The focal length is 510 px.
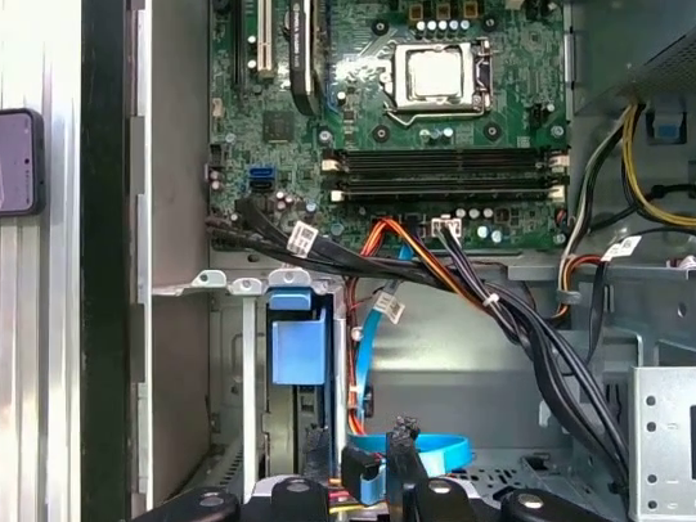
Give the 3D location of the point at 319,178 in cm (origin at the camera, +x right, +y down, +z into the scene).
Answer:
(-2.0, -5.7, 35.0)

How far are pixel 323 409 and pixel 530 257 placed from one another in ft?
0.667

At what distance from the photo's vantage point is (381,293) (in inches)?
12.25

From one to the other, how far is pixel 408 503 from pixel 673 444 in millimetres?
146

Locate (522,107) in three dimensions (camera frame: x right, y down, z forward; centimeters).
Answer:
(11.9, -10.5, 34.7)

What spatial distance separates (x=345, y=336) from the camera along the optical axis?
0.731ft

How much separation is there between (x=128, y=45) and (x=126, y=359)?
0.410ft

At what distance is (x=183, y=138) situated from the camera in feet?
0.996

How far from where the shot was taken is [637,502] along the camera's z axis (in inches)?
7.95

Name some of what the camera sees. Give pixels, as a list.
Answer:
- blue data cable (431, 453)

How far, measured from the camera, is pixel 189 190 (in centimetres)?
31.5

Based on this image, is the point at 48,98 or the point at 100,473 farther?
the point at 48,98

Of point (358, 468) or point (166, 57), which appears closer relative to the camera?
point (358, 468)

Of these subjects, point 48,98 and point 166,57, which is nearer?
point 166,57

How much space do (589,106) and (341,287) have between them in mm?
212

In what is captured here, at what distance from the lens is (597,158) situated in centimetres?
33.7

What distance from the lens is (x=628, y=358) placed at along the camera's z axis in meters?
0.350

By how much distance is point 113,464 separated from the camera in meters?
0.196
